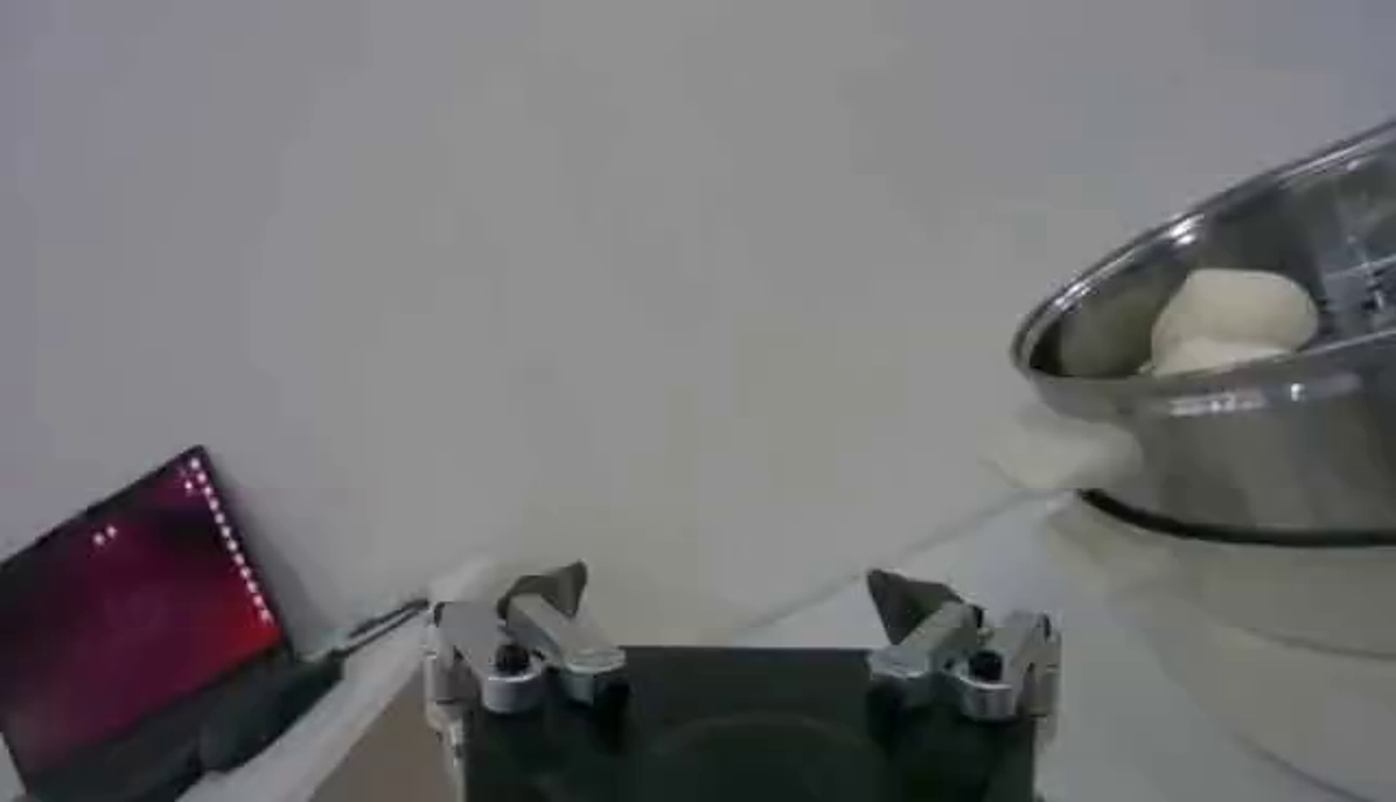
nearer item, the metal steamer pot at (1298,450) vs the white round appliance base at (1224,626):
the metal steamer pot
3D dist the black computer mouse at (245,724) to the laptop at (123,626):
42.3 centimeters
